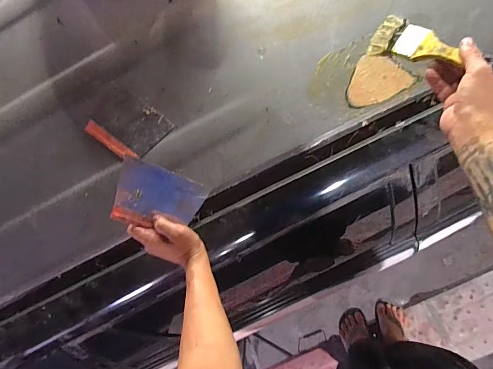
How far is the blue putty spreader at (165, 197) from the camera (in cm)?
56.2
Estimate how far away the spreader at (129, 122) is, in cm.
61.7
